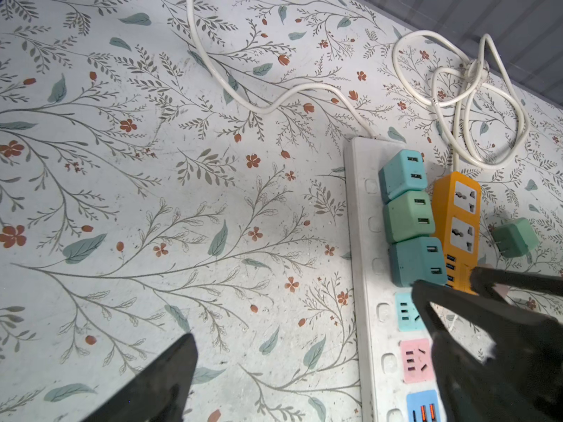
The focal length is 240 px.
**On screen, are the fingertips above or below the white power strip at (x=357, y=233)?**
below

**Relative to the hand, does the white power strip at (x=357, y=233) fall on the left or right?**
right

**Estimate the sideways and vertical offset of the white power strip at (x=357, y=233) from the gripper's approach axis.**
right: 0.048 m and down: 0.049 m

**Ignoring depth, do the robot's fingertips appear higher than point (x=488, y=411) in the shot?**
yes

